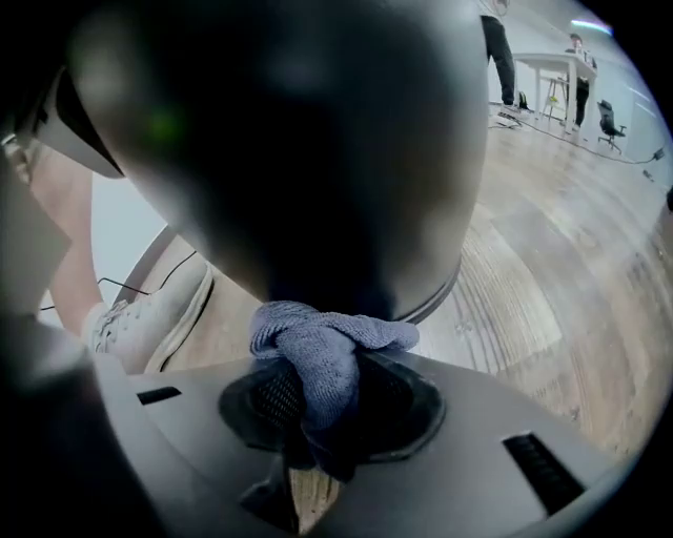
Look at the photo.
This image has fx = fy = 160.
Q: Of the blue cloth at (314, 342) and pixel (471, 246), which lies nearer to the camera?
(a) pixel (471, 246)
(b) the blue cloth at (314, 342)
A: b
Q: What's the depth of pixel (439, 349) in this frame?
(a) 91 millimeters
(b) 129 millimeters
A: a
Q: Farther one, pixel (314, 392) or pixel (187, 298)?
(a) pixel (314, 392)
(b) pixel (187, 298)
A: b
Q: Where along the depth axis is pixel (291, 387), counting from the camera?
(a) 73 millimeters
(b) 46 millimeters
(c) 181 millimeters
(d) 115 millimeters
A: a
